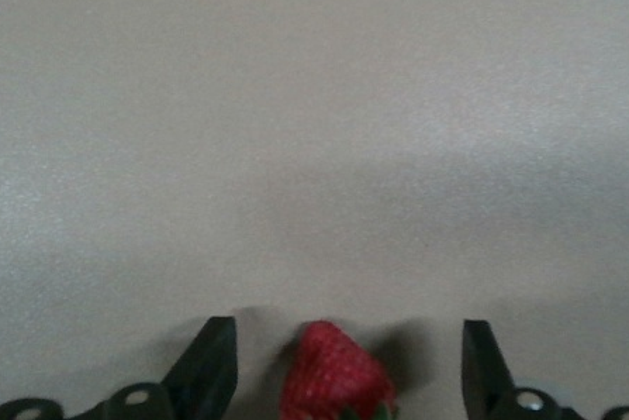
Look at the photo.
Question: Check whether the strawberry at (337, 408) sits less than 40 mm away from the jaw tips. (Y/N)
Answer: Y.

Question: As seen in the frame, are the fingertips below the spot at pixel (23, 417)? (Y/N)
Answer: N.

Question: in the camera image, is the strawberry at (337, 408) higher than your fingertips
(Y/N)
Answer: N.

